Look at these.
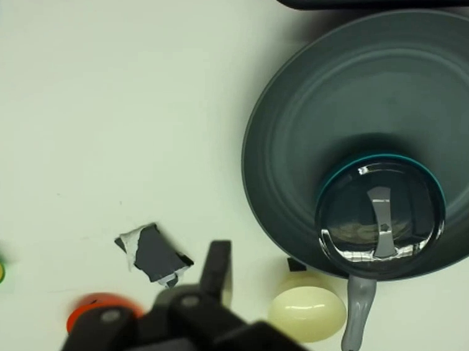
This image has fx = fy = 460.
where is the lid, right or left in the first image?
right
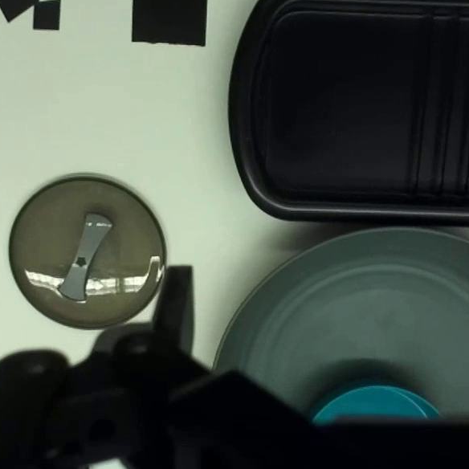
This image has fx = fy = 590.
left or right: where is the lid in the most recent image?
left
